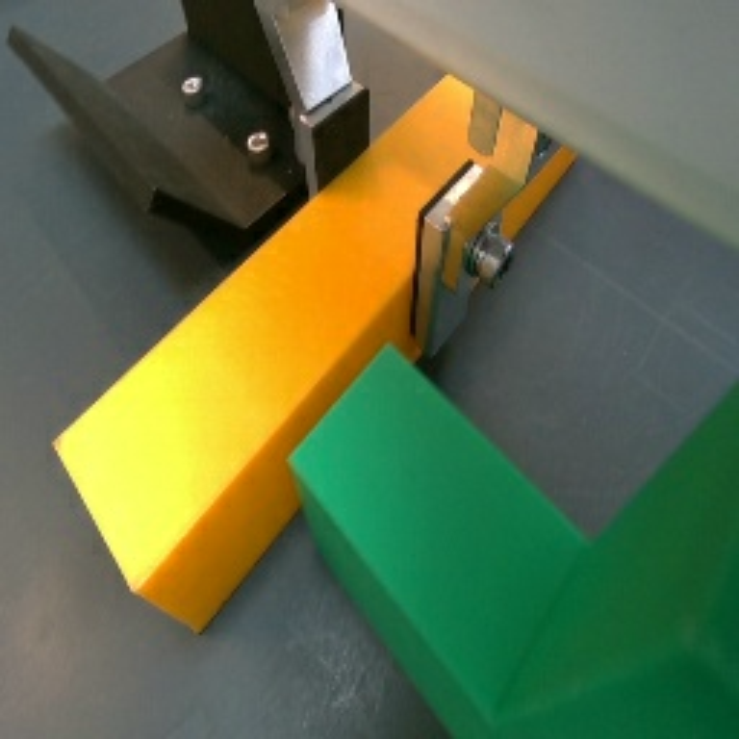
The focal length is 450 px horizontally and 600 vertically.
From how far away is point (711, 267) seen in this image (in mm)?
165

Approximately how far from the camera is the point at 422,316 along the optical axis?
12.6cm

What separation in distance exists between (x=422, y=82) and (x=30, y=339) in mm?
192

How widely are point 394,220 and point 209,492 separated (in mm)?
73

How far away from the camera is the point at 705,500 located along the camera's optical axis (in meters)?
0.035

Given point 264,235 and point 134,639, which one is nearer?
point 134,639

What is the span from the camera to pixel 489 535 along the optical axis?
0.270 ft

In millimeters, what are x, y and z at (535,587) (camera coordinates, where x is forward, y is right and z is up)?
(78, 30, -29)

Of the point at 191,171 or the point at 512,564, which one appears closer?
the point at 512,564

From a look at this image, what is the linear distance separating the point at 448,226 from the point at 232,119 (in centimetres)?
14.2

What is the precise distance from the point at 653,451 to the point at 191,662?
14.0cm

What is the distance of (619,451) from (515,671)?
86 millimetres

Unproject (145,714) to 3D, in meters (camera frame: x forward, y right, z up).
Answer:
(0.113, -0.055, -0.066)

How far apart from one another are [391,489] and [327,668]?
52mm

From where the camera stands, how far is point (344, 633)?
119mm

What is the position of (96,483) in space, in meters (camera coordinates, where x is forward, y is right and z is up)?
(0.099, -0.059, -0.019)

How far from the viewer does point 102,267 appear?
0.180m

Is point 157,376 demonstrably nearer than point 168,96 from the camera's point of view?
Yes

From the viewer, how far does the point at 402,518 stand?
3.33 inches

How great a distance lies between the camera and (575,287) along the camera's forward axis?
0.164m

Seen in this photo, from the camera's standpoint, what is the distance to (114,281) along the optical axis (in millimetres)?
176

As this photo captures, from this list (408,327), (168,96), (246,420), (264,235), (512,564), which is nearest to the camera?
(512,564)

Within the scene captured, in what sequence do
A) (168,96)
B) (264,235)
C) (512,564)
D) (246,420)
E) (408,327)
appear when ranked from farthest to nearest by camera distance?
(168,96), (264,235), (408,327), (246,420), (512,564)
